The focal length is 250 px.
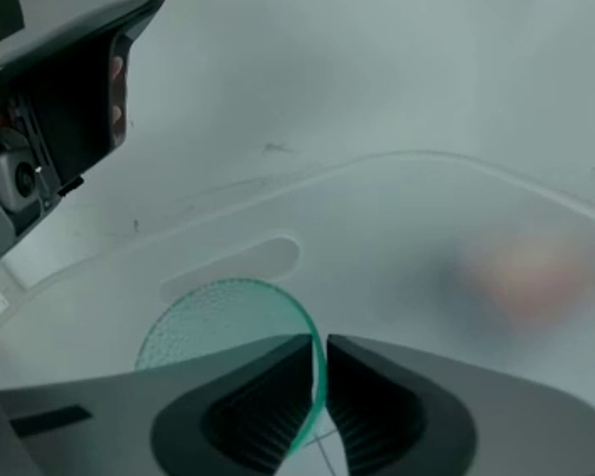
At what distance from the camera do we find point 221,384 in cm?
6.9

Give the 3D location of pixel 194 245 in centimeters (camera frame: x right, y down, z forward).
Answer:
(-14.3, 1.2, 34.5)

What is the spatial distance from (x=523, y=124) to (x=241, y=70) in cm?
40.8

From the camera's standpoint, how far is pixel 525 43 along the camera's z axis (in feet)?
0.67

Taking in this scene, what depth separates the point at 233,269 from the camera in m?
0.34

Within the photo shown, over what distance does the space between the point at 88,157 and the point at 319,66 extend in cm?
26.7

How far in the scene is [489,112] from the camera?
1.029 feet

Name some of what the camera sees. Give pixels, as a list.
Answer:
- clear basket (489, 205)
- translucent green cup (223, 328)

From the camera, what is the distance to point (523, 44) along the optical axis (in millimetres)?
206

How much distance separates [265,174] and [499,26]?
0.41 metres

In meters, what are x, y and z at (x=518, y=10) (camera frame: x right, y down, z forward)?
(0.289, -0.294, 0.182)

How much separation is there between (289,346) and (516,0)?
0.46m

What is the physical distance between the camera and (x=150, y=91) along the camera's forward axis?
252 mm

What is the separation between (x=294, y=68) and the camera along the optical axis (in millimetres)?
267

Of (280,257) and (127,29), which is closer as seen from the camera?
(127,29)

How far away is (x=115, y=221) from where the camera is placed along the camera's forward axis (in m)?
0.34

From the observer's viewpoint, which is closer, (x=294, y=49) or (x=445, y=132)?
(x=294, y=49)

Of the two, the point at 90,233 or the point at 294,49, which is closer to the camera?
the point at 294,49
